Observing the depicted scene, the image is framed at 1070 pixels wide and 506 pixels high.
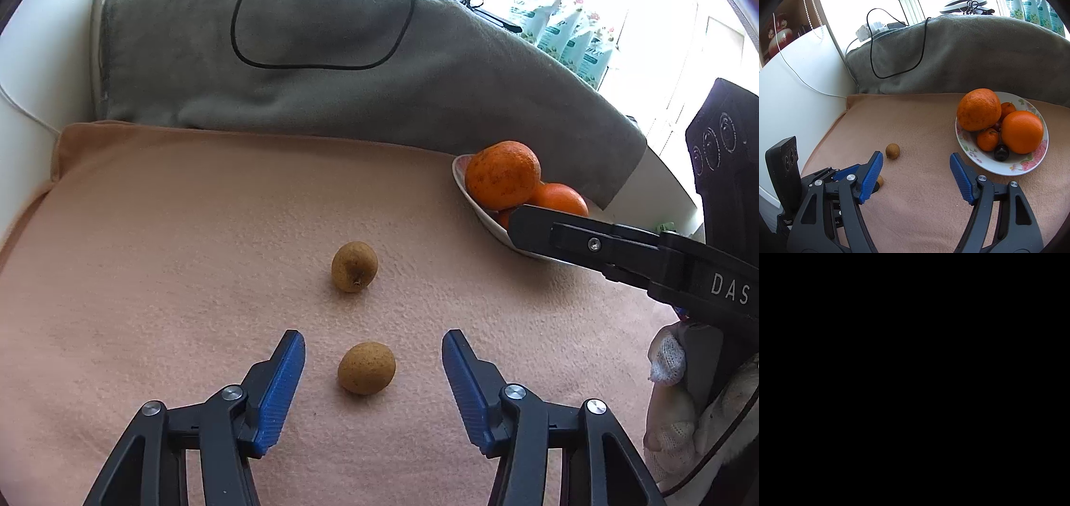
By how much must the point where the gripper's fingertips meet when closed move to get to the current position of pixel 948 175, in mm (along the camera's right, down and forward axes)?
(50, 43, 33)

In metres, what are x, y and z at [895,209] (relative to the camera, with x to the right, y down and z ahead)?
(-0.029, 0.130, 0.144)

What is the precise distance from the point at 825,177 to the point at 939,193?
182mm

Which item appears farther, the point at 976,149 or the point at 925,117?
the point at 925,117

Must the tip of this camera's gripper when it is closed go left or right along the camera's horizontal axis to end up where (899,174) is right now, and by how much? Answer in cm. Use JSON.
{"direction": "left", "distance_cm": 2.7}

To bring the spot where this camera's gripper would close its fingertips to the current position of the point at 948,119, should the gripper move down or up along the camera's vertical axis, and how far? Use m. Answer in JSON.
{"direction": "up", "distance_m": 0.044}

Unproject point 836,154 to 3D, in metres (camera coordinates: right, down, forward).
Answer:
(-0.221, 0.088, 0.273)

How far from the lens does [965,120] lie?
15.0cm

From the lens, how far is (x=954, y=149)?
0.622 feet

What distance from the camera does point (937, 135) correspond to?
22.1 cm

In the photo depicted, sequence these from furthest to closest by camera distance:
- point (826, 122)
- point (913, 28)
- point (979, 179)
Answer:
point (826, 122)
point (913, 28)
point (979, 179)

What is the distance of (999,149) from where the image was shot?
135mm

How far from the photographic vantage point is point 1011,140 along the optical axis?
12.1 centimetres

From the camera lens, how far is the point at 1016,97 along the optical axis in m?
0.179

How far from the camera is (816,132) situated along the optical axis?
324 mm

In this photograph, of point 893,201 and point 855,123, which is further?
point 855,123

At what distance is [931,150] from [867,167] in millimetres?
137

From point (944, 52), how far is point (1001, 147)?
0.196 m

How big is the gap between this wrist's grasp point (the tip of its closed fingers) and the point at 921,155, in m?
0.078

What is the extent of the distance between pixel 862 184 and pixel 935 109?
23.2cm

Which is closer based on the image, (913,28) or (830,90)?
(913,28)

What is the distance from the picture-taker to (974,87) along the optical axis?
0.235 meters

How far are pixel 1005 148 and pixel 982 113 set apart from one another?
0.065 meters

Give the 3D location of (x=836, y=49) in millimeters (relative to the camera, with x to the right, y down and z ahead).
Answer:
(-311, -289, 333)

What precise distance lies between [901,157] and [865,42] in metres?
0.400

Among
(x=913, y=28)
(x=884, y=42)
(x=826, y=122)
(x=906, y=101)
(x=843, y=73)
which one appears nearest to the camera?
(x=913, y=28)

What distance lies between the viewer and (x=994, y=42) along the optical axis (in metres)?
0.140
